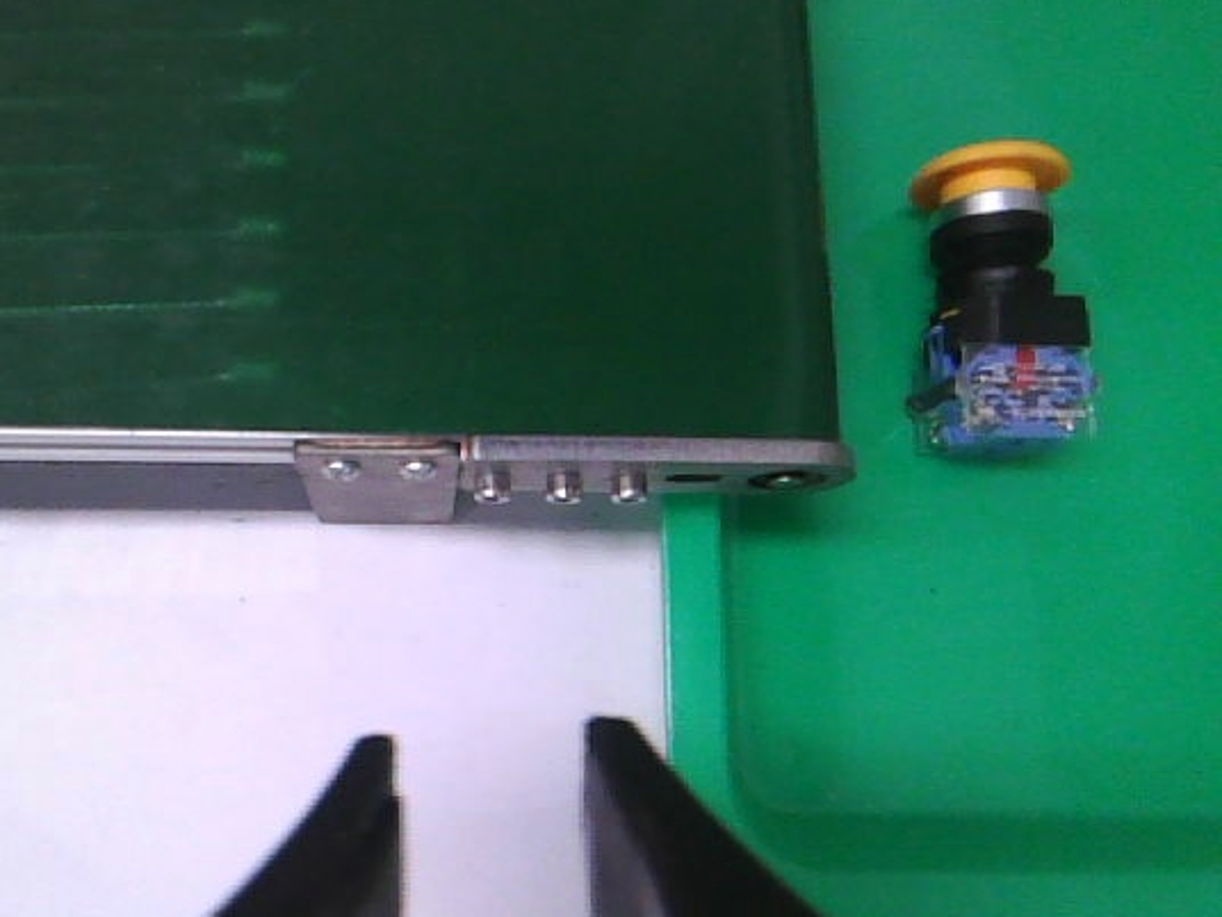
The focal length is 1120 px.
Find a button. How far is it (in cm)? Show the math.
Location: (995, 306)
Endpoints: (1001, 142), (1001, 448)
Size in pixels = 448 − 142 = 306 px
Physical size ≈ 7.7 cm
Distance from the camera = focal length × physical size / size in pixels = 1120 × 7.7 / 306 = 28.2 cm
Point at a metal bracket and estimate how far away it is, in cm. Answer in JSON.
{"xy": [561, 475], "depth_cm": 23.1}
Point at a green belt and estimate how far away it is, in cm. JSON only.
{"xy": [290, 204], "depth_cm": 23.1}
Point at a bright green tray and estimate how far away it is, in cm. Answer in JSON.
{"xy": [949, 648], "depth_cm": 29.0}
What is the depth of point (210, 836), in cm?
26.9
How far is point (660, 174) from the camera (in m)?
0.240
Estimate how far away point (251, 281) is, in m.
0.227
